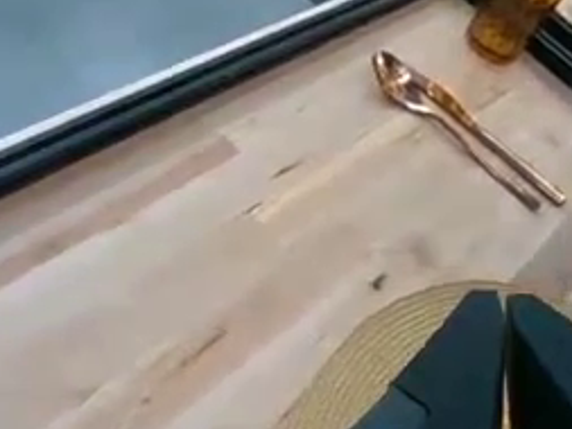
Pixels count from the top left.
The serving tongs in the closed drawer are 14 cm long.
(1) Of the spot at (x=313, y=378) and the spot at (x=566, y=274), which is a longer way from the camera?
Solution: the spot at (x=566, y=274)
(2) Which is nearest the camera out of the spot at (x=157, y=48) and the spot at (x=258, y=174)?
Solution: the spot at (x=258, y=174)
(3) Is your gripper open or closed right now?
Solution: My gripper looks closed, with its fingers almost touching.
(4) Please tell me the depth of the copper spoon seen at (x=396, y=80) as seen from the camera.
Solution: 67.6cm
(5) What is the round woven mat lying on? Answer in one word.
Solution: Table
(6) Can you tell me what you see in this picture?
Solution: I see a light wooden tabletop with shiny copper-coloured cutlery, part of an amber glass object and a round woven mat, with my dark gripper at the bottom right.
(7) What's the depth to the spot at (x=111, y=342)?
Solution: 47.9cm
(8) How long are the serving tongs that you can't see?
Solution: 14 cm
